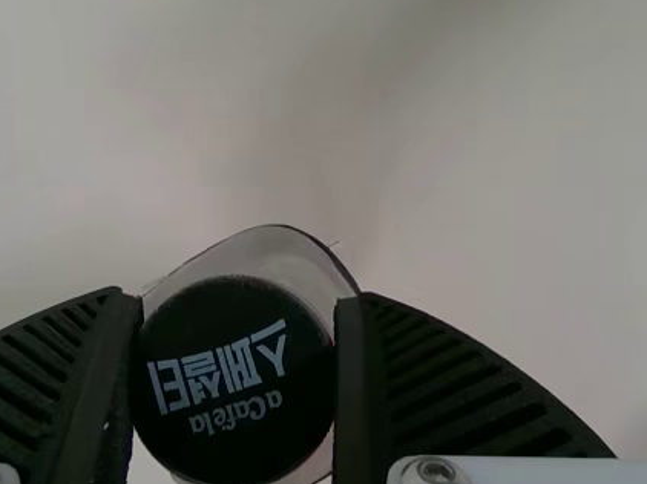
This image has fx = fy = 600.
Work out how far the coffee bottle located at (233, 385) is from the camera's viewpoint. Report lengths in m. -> 0.109 metres.
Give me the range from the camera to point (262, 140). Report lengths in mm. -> Estimated at 346 millimetres.
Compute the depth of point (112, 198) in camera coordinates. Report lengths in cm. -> 33.5 centimetres or so.
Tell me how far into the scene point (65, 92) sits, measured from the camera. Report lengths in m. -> Maybe 0.350 metres.
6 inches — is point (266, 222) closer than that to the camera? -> No
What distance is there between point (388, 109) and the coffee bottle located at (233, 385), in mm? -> Roughly 270 millimetres.
